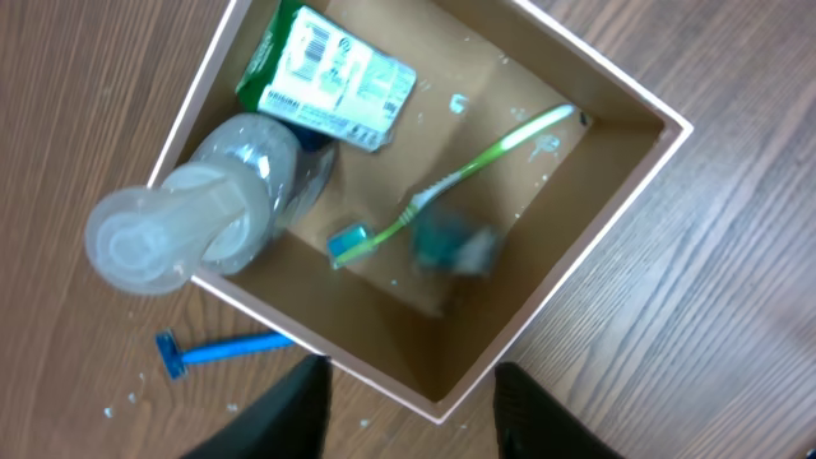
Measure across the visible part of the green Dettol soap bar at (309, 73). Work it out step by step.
Actual size ≈ 8.6 cm
Endpoints: (258, 48), (396, 117)
Size in the image = √((396 - 258)² + (117 - 48)²) = 154 px
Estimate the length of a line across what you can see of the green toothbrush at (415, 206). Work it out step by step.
Actual size ≈ 18.7 cm
Endpoints: (334, 262), (566, 105)
Size in the image = √((566 - 334)² + (262 - 105)²) = 280 px
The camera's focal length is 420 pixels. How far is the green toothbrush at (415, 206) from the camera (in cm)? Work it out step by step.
Depth = focal length · actual size / size in the image = 420 · 18.7 / 280 = 28.1 cm
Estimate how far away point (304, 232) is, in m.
0.299
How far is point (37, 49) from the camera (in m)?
0.276
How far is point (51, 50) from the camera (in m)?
0.275
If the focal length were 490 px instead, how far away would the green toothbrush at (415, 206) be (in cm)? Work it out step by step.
Depth = focal length · actual size / size in the image = 490 · 18.7 / 280 = 32.7 cm
